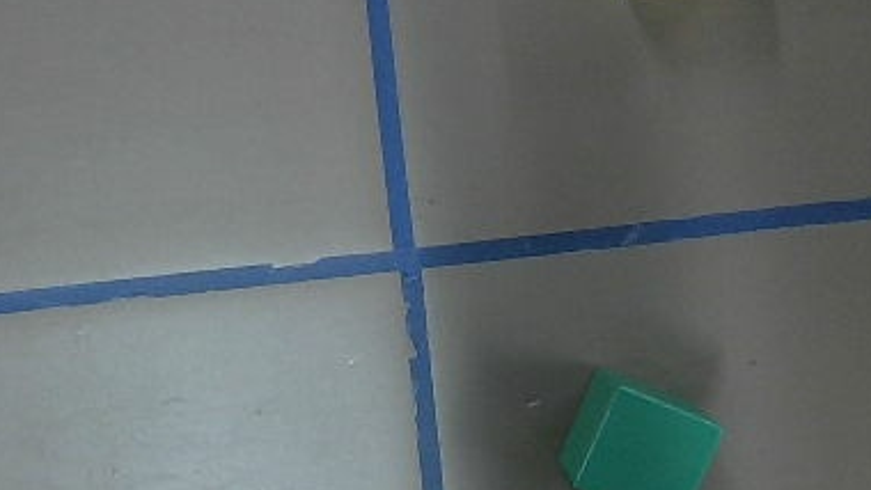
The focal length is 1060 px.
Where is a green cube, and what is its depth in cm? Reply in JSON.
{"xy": [640, 447], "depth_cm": 44.9}
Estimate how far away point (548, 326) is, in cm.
49.6
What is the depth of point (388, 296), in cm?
49.6
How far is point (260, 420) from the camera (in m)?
0.506
